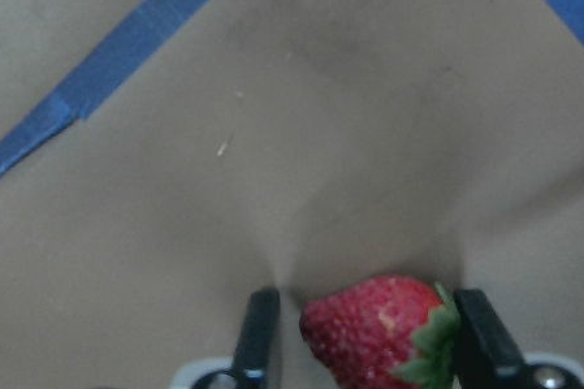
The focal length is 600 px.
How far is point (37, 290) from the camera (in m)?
0.144
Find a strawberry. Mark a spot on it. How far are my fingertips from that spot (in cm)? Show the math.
Where the fingertips would meet: at (366, 326), depth ≈ 16.0 cm
Strawberry: at (384, 333), depth ≈ 13.4 cm
Ahead = object depth − fingertip depth = 13.4 − 16.0 = -2.6 cm
Right of the fingertips ≈ 0.2 cm
Down from the fingertips ≈ -0.8 cm
Straight-line distance = √(ahead² + right² + down²) = √((-2.6)² + 0.2² + (-0.8)²) = 2.7 cm
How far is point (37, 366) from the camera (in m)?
0.147
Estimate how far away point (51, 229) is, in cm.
14.2
